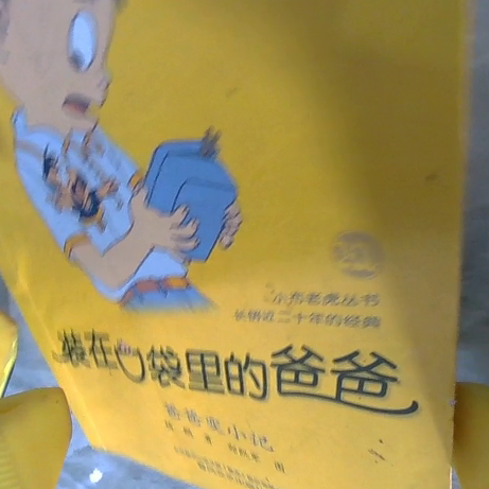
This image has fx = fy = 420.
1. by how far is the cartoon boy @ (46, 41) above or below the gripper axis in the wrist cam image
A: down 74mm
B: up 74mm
B: up 74mm
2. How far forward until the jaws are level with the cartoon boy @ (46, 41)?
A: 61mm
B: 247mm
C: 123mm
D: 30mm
D: 30mm
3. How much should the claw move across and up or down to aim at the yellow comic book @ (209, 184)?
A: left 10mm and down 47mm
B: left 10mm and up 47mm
B: left 10mm and up 47mm
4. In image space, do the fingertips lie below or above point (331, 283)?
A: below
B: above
A: below
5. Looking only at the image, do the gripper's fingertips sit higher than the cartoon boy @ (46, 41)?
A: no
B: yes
A: no
